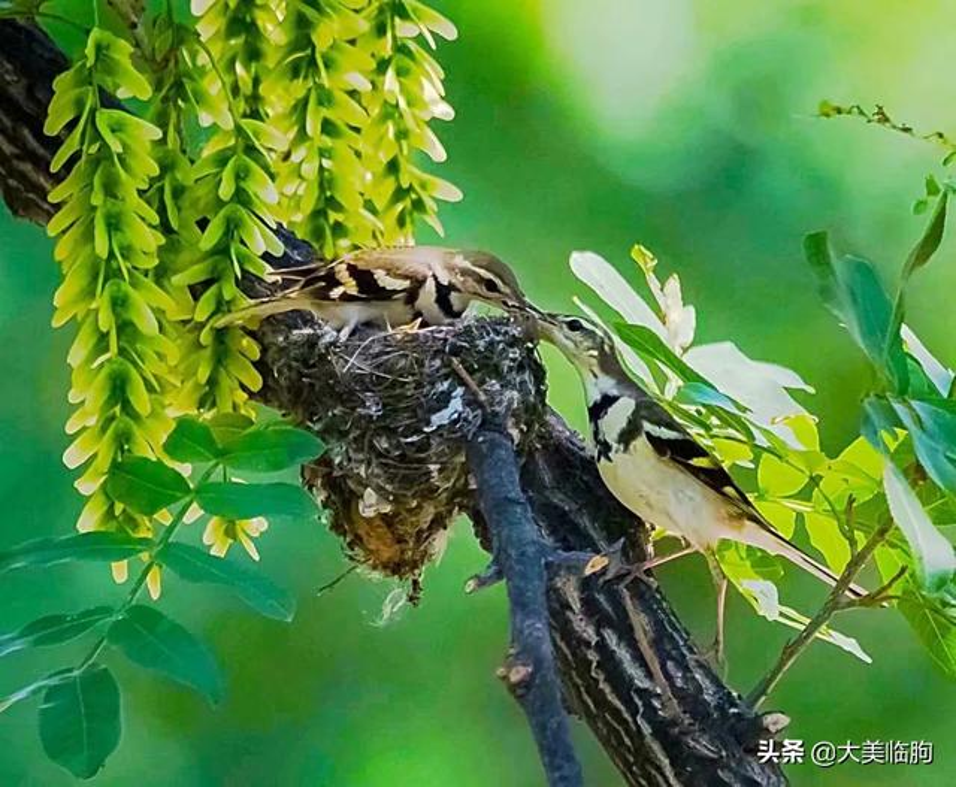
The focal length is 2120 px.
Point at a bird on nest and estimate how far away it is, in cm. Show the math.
Pixel: (393, 288)
Opposite edges: (220, 321), (516, 280)
Span in the image = sqrt((516 - 220)^2 + (321 - 280)^2) = 299 px
True span ≈ 12.8 cm
Distance from the camera = focal length * true span / span in the image = 2120 * 12.8 / 299 = 90.8 cm
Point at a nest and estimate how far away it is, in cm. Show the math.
Pixel: (398, 424)
Opposite edges: (320, 496), (508, 320)
Span in the image = sqrt((508 - 320)^2 + (496 - 320)^2) = 258 px
True span ≈ 10.3 cm
Distance from the camera = focal length * true span / span in the image = 2120 * 10.3 / 258 = 84.6 cm
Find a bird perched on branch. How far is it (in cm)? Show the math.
Pixel: (663, 463)
Opposite edges: (541, 317), (852, 595)
Span in the image = sqrt((852 - 541)^2 + (595 - 317)^2) = 417 px
True span ≈ 15.8 cm
Distance from the camera = focal length * true span / span in the image = 2120 * 15.8 / 417 = 80.3 cm
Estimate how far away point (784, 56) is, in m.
1.191
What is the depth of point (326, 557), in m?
1.169
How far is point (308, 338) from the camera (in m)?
0.840
